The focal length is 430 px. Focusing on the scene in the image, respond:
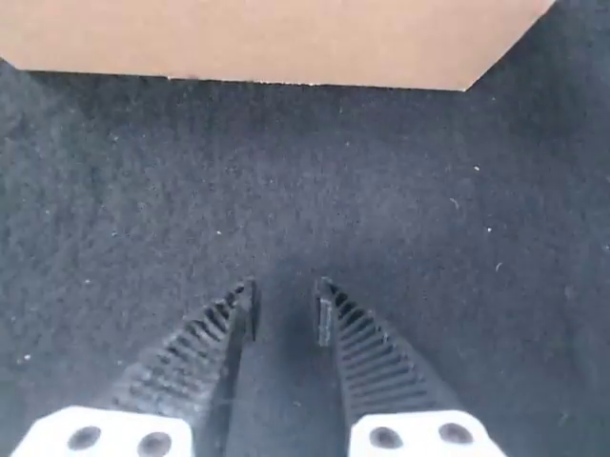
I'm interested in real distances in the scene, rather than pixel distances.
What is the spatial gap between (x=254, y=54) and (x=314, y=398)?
0.11 m

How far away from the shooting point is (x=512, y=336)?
135mm

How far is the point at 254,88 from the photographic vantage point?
5.98 inches

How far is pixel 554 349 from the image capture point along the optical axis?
13.6cm

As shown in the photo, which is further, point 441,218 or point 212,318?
point 441,218

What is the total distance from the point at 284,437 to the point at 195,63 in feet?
0.40

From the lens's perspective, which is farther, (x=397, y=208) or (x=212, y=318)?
(x=397, y=208)

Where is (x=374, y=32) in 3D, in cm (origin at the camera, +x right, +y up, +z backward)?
(2.1, 5.3, -12.0)

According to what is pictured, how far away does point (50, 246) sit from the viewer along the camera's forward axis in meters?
0.14

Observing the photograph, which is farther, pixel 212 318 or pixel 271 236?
pixel 271 236

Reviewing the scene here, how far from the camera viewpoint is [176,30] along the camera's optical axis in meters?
0.12

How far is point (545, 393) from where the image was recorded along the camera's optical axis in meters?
0.13

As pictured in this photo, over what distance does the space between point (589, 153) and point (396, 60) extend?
79 millimetres

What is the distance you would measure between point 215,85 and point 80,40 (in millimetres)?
43

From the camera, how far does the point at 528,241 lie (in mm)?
146

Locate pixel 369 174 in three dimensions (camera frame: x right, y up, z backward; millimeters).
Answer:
(24, 17, -148)

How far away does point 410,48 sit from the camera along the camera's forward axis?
0.13 meters
